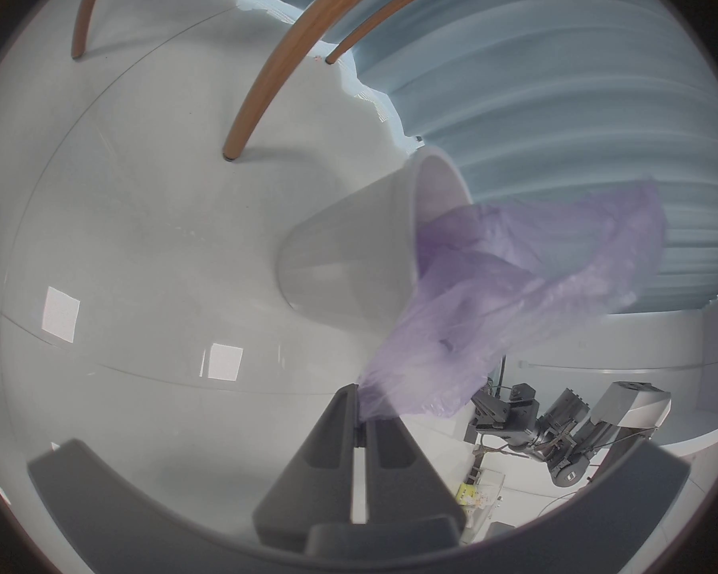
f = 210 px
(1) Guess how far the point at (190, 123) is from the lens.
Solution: 0.19 meters.
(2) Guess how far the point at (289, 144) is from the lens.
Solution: 0.31 meters.
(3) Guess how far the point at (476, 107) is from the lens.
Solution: 0.40 meters.
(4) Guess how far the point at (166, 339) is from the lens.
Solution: 0.19 meters.
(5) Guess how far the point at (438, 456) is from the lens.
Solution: 0.83 meters.
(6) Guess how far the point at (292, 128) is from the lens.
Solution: 0.31 meters.
